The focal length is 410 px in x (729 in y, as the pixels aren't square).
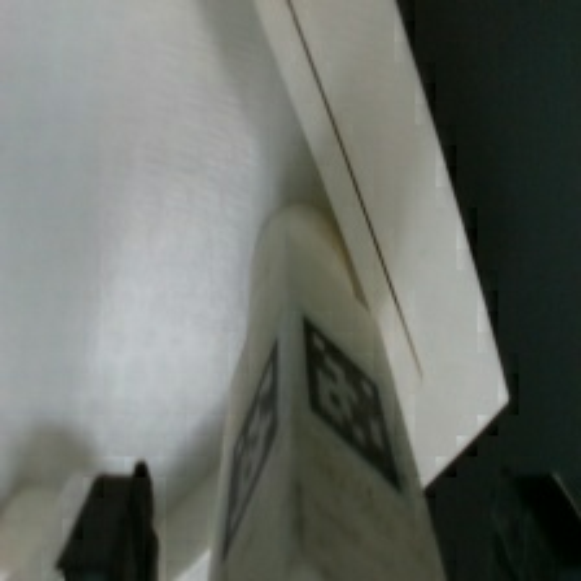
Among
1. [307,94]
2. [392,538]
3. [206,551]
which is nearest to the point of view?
[392,538]

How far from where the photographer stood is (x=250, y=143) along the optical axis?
12.6cm

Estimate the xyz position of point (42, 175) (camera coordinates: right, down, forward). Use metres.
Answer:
(-0.077, -0.019, 0.125)

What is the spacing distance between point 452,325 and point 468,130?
0.127 feet

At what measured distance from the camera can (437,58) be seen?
126 mm

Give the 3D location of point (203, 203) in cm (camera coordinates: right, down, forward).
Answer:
(-2.9, -1.5, 13.0)

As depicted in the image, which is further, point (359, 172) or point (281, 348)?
point (359, 172)

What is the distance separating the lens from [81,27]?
0.117 metres

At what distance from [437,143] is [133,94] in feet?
0.283

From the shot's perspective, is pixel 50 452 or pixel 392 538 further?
pixel 50 452

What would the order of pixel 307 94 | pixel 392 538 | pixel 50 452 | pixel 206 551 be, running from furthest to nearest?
pixel 50 452 > pixel 206 551 > pixel 307 94 > pixel 392 538

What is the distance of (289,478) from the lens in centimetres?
5.8

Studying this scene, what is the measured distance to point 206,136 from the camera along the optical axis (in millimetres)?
125

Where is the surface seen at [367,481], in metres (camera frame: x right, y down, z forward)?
(0.012, 0.018, 0.069)

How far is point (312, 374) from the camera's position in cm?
7.7

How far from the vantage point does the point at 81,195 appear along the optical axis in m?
0.127

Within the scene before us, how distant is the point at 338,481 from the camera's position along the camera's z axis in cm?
6.4

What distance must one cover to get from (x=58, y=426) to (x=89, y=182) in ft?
0.175

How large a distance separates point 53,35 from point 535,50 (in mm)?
144

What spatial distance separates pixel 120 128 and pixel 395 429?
0.093 metres

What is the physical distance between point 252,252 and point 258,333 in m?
0.032

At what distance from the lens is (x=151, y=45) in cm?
11.9

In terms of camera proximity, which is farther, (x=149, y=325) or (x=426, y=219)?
(x=149, y=325)
